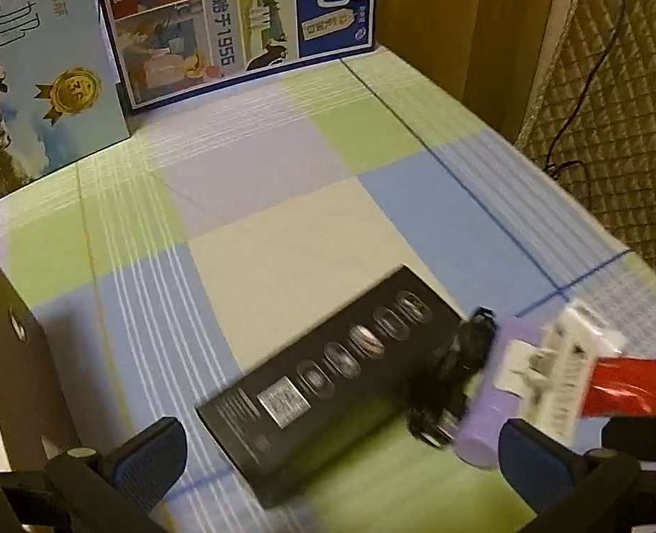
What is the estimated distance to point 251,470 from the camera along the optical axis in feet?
0.662

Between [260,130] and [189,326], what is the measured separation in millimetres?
214

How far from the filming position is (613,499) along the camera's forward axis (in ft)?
0.225

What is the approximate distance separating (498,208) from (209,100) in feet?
0.995

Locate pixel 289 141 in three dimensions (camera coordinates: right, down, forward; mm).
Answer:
(-35, -112, 460)

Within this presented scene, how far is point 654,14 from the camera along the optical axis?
59.6 centimetres

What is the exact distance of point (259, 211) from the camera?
0.404 meters

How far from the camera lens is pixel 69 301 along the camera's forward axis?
351mm

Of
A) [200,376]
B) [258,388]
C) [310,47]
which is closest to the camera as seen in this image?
[258,388]

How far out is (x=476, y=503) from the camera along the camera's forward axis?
0.852 ft

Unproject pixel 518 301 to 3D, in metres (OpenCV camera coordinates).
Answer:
(0.132, 0.023, 0.347)

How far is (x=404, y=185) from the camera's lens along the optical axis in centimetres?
42.2

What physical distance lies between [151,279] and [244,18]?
0.926 ft

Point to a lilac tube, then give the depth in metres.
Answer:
(487, 406), 0.267 metres

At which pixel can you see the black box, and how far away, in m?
(329,392), 0.223 m

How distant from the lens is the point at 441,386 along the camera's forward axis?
287 millimetres

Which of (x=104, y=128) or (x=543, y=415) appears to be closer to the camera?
(x=543, y=415)

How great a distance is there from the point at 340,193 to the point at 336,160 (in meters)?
0.042

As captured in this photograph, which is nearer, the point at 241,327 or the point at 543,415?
the point at 543,415
